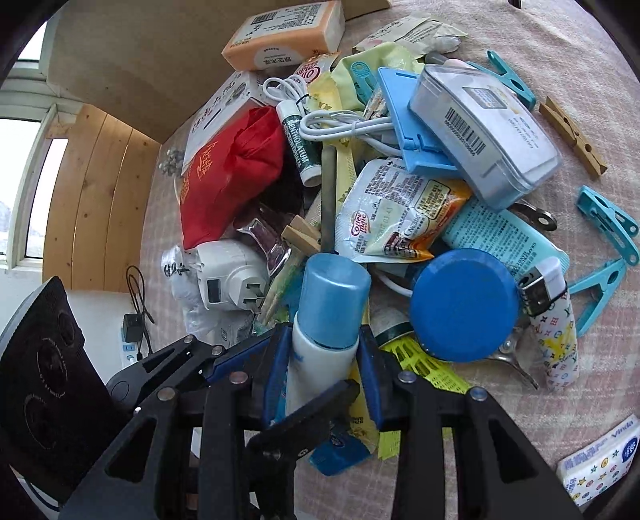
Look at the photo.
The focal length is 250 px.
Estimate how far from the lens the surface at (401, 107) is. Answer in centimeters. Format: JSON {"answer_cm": 9.4}
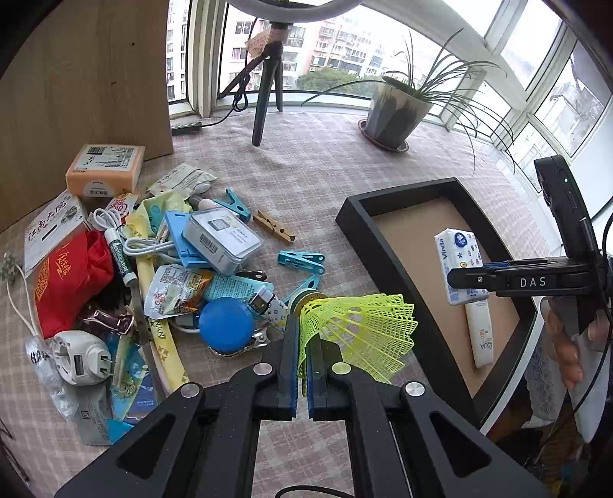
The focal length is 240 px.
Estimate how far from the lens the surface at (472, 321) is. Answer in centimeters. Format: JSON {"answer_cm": 27.1}
